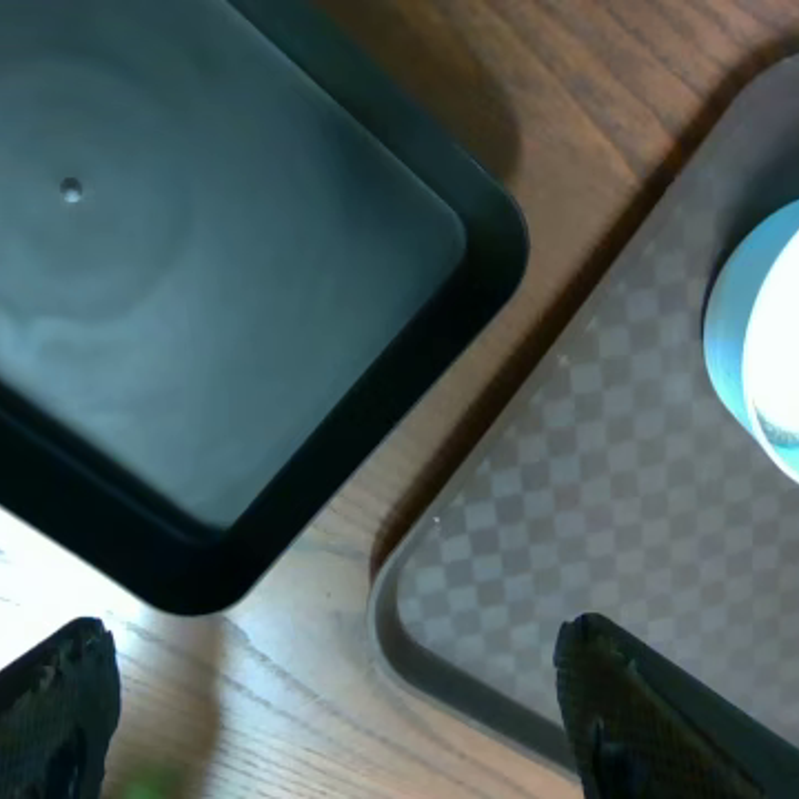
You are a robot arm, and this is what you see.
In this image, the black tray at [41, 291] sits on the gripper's left.
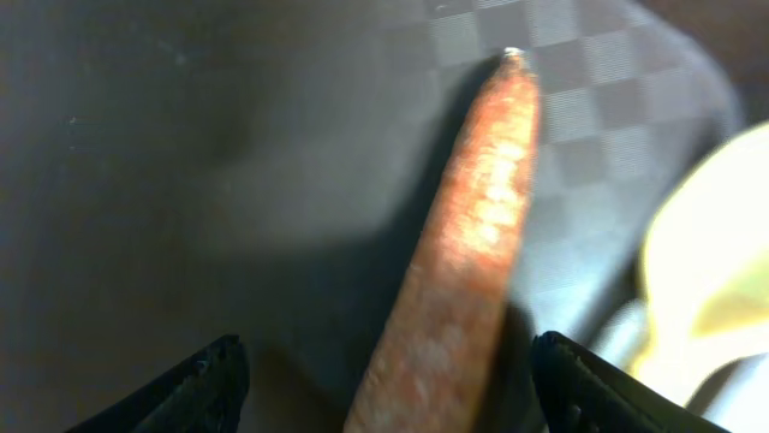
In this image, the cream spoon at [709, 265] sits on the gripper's right.
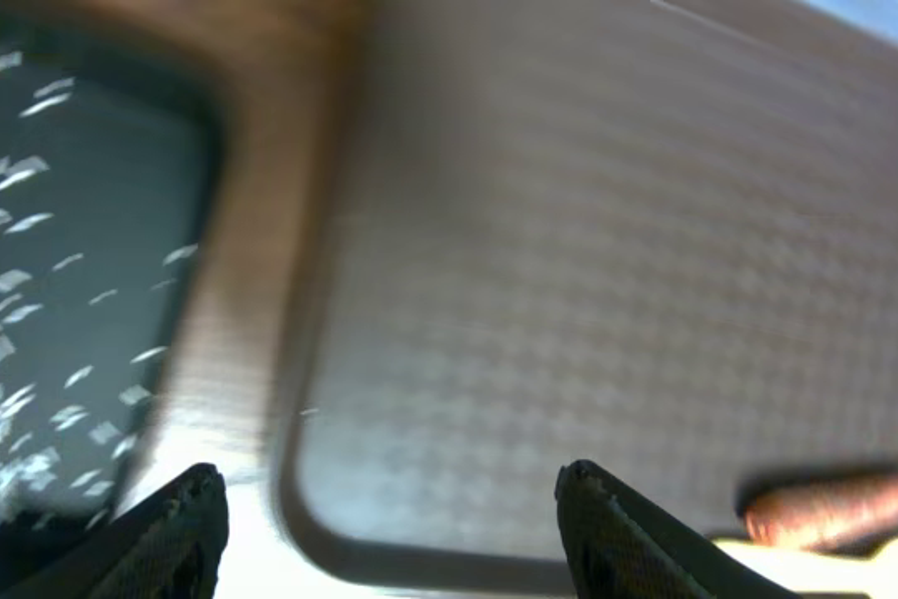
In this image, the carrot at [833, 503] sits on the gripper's right.
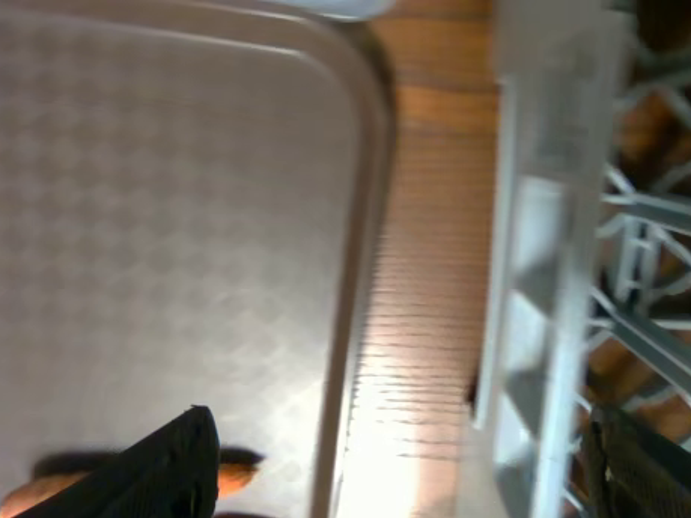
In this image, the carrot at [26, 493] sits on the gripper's left.
